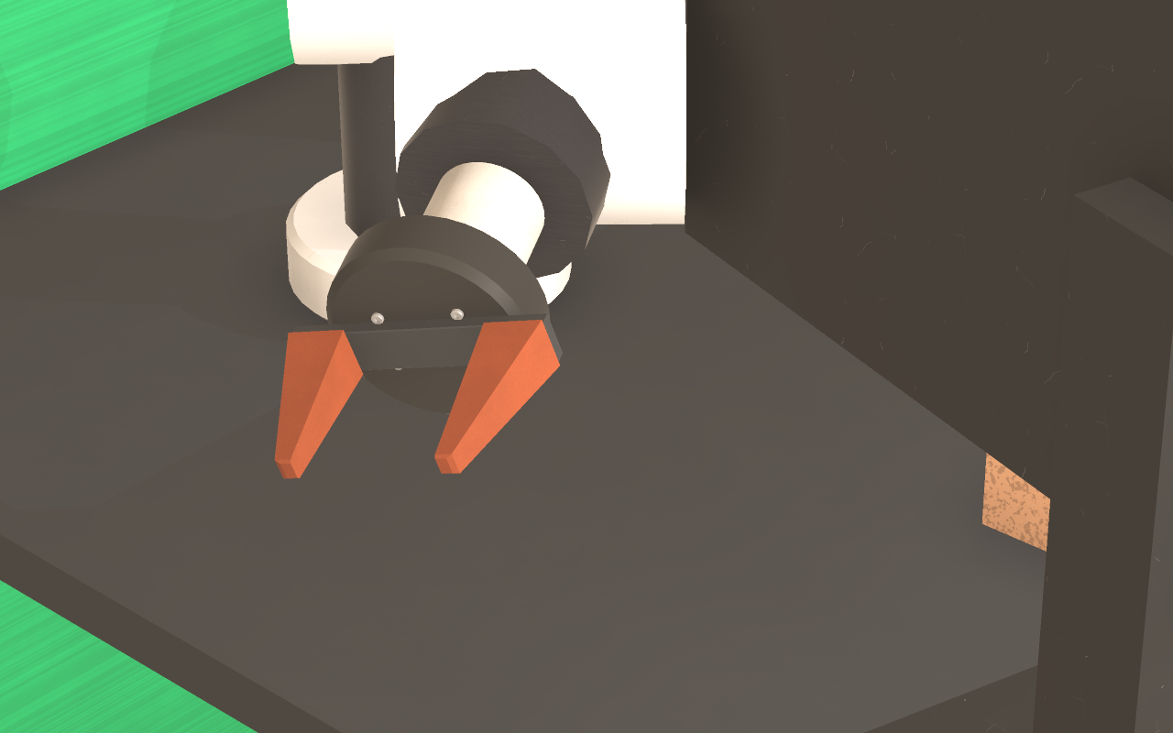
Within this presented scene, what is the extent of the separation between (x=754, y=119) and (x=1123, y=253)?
10.53 inches

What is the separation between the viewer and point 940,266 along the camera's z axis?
124.4cm

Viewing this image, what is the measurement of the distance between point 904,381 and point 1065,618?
141 millimetres

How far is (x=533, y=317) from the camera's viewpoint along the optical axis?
48.50 inches

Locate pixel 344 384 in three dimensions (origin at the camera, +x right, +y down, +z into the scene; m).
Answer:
(-0.093, 0.007, 1.259)

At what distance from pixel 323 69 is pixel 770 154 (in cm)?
58.4

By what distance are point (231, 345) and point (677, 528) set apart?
269 mm

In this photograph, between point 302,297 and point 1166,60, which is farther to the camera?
point 302,297

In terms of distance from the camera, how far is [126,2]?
69.17 inches

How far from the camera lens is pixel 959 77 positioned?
1.20m

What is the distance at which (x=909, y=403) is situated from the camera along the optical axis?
5.050ft

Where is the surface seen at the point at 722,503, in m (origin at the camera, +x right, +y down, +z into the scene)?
(0.061, 0.061, 1.466)

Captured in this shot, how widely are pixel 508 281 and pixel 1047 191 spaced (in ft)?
0.68

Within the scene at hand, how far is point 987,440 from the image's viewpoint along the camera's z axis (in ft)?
4.10

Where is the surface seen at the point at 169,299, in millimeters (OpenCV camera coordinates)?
(-207, -34, 1632)

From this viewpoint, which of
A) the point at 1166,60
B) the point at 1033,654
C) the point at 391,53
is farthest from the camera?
the point at 391,53

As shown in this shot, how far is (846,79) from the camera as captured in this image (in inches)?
49.81

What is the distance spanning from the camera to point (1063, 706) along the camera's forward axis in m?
1.20

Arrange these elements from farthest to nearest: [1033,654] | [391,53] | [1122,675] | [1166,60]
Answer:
[391,53], [1033,654], [1122,675], [1166,60]

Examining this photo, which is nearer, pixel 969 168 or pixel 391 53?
pixel 969 168

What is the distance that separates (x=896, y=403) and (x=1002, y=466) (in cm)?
12.0

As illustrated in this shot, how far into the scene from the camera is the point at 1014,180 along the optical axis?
3.894ft
